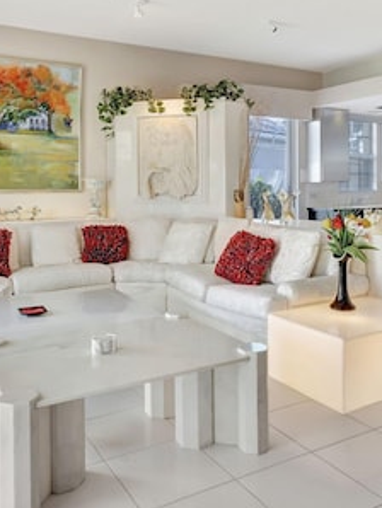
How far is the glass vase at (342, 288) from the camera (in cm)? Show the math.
Endpoints: (338, 258), (346, 311)
Physical size ≈ 37.0 cm
Size in pixels = √((346 − 338)² + (311 − 258)²) = 54 px
Focal length ≈ 510 px
Distance from the camera = focal length × physical size / size in pixels = 510 × 37.0 / 54 = 349.4 cm
